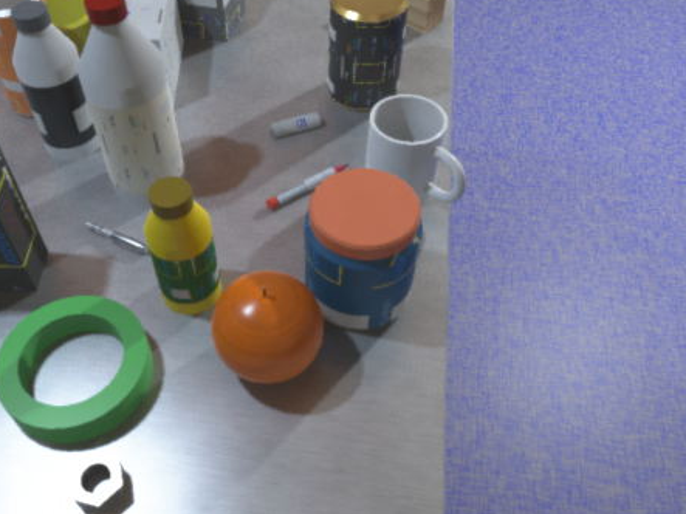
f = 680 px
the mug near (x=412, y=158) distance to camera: 0.570 m
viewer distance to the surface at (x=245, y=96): 0.710 m
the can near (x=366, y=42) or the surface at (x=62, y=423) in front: the surface at (x=62, y=423)
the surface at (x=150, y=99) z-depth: 0.528 m
